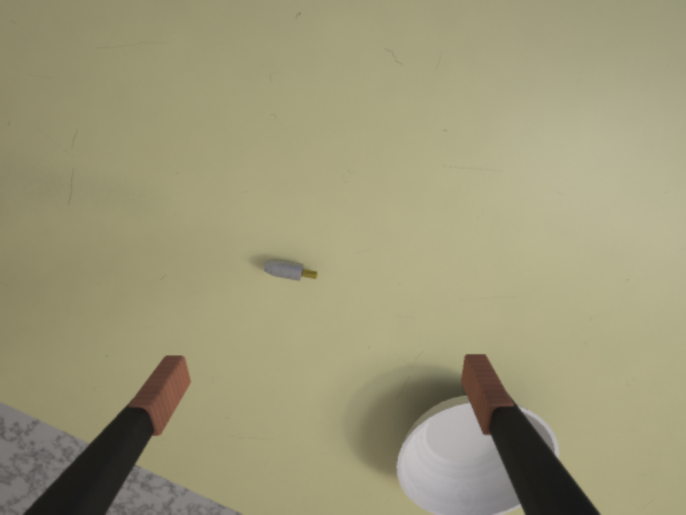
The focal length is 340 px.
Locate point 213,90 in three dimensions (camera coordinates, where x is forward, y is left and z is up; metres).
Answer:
(0.207, 0.078, 0.100)

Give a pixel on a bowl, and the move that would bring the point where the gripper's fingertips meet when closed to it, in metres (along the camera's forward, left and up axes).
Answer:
[458, 463], offset (0.184, -0.108, -0.142)

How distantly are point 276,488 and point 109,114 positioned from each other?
1.091 feet

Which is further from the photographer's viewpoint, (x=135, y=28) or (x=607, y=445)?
(x=607, y=445)

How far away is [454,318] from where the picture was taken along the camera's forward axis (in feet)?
0.85

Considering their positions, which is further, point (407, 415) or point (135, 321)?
point (407, 415)

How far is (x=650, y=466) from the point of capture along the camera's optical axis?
307 millimetres

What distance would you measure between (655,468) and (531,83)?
35.3cm

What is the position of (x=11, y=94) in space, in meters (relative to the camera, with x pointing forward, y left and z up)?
(0.208, 0.201, 0.099)

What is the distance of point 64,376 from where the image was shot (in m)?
0.28

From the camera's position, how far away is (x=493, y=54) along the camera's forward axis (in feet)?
0.65

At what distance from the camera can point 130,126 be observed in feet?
0.70

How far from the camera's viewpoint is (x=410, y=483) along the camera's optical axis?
27.8cm

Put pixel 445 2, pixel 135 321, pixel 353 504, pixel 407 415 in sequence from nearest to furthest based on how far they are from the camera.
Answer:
pixel 445 2
pixel 135 321
pixel 407 415
pixel 353 504

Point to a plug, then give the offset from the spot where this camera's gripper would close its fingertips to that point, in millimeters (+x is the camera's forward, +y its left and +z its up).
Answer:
(288,270), offset (116, 30, 29)

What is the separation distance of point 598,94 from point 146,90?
271 millimetres

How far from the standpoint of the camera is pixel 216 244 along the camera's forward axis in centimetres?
24.0

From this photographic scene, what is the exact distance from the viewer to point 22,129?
8.46 inches

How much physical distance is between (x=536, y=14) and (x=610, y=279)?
18.1 centimetres
